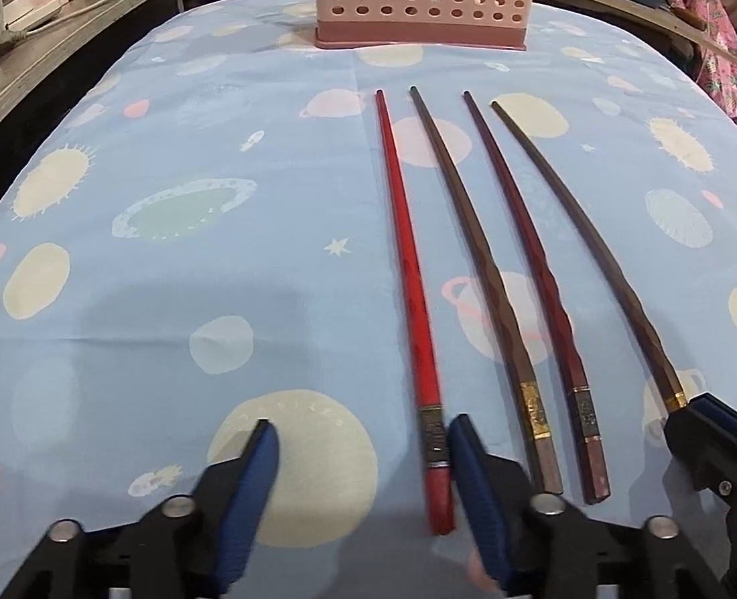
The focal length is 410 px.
Question: Tell me which of the blue planet-print tablecloth at (x=157, y=300) and point (x=97, y=117) is more distant from the lens.
Answer: point (x=97, y=117)

Question: Tell me which of the dark red chopstick at (x=540, y=273) and point (x=189, y=197) is more distant from the lens.
Answer: point (x=189, y=197)

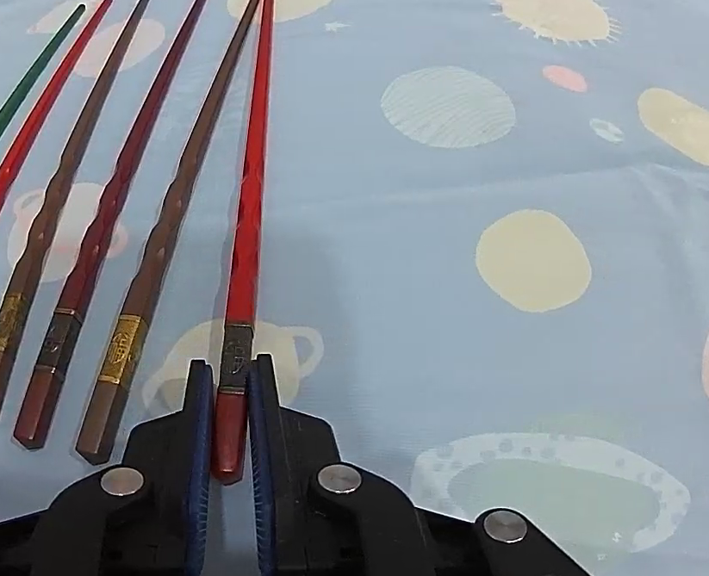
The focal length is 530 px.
Question: Tell me which of point (x=484, y=127) and point (x=239, y=550) is more distant from the lens.
Answer: point (x=484, y=127)

Question: Tell me which of point (x=365, y=434) and point (x=415, y=182) is more distant from the lens.
Answer: point (x=415, y=182)

